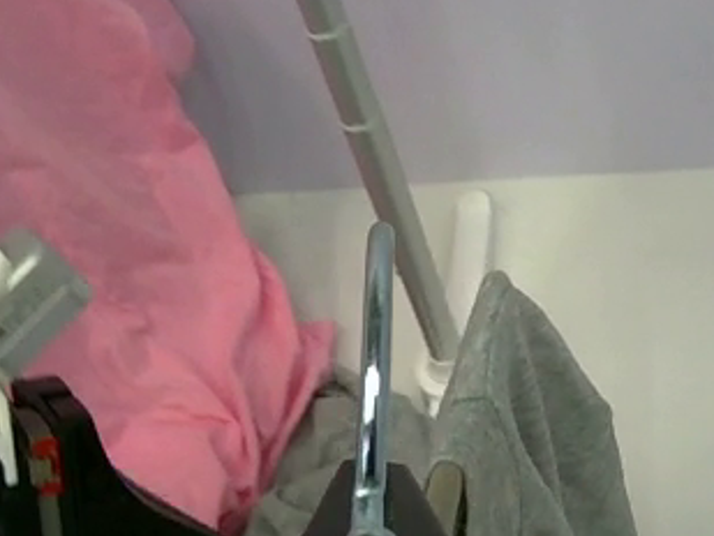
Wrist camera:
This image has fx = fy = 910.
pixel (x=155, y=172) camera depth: 27 inches
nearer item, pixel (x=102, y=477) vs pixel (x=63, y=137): pixel (x=102, y=477)
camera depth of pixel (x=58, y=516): 11 inches
